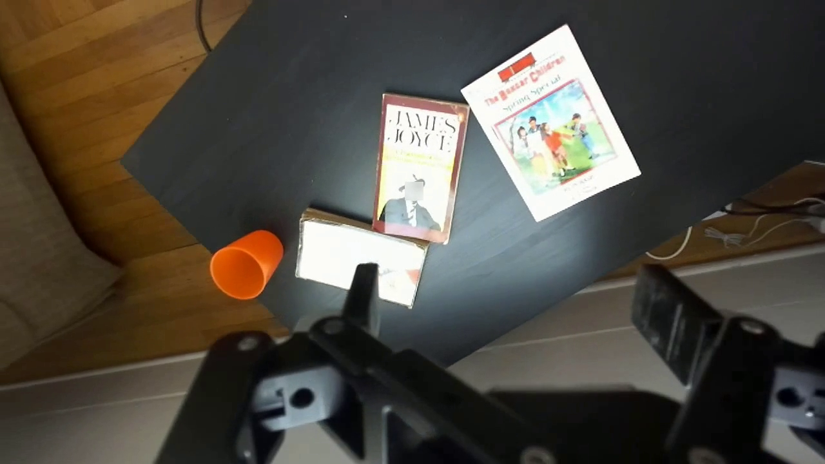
The real width of the orange cup is roughly 4.0 inches.
The estimate for the length of the picture cover at (537, 98) is 7.5 inches.
The range from the camera to the picture cover at (537, 98) is 21.6 inches.
